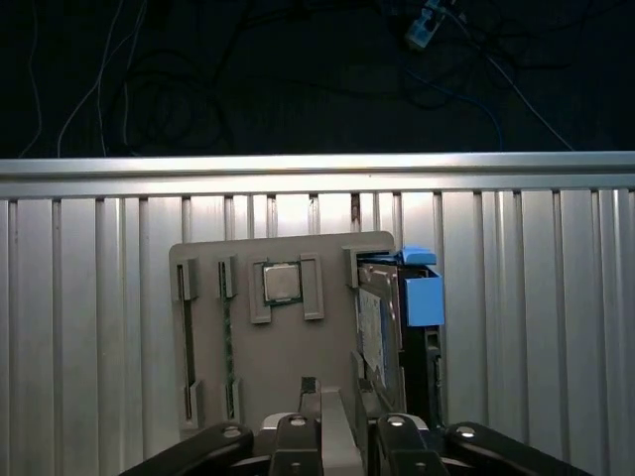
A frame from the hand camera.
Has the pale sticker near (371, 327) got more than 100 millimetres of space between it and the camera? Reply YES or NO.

YES.

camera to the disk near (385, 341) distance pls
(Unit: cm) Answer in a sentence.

The range from the camera to the disk near (385, 341) is 24.6 centimetres.

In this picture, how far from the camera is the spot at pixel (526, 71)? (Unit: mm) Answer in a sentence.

The spot at pixel (526, 71) is at a depth of 1256 millimetres.

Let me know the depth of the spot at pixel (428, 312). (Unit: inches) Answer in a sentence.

From the lens, the spot at pixel (428, 312) is about 8.4 inches away.

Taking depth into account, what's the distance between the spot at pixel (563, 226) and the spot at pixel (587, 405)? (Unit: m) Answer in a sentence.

In the real scene, the spot at pixel (563, 226) and the spot at pixel (587, 405) are separated by 0.178 metres, point to point.

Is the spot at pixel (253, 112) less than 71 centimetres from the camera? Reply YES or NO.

NO.

